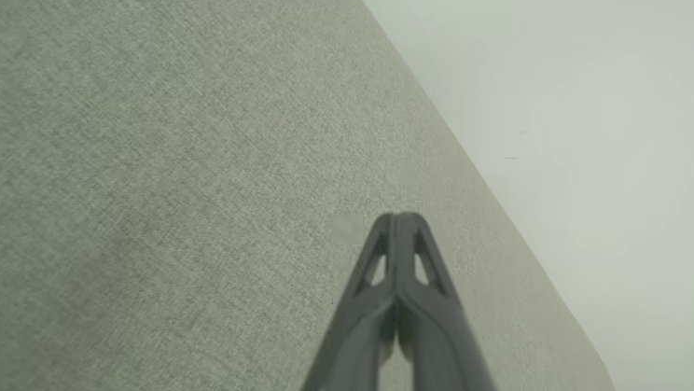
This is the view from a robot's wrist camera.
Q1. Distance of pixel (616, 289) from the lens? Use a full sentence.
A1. Pixel (616, 289) is at a depth of 75.6 centimetres.

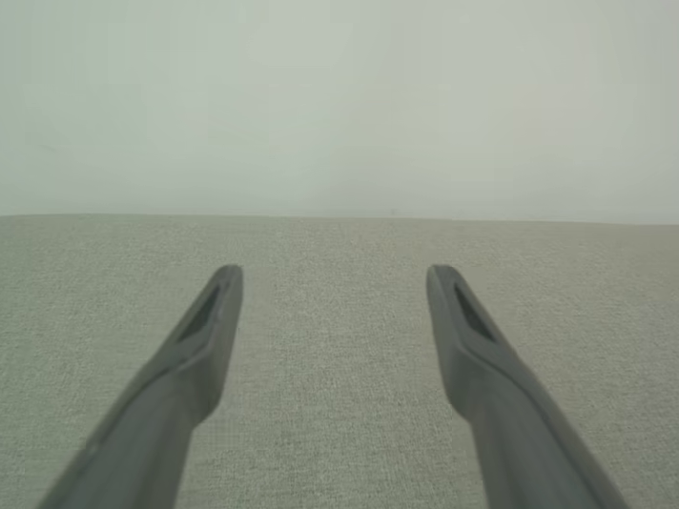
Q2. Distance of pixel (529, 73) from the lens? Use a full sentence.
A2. Pixel (529, 73) is at a depth of 57.9 centimetres.

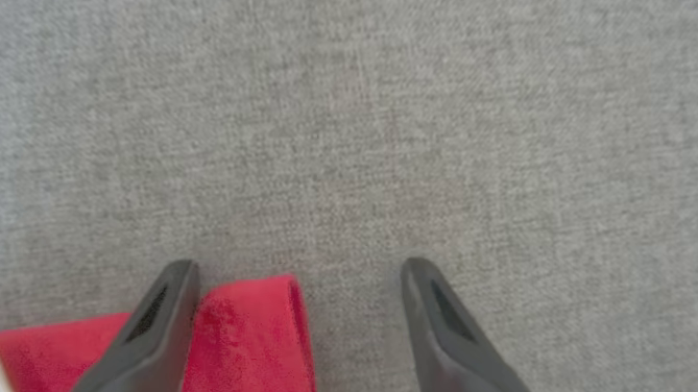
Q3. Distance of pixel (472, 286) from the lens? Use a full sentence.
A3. Pixel (472, 286) is at a depth of 10.1 centimetres.

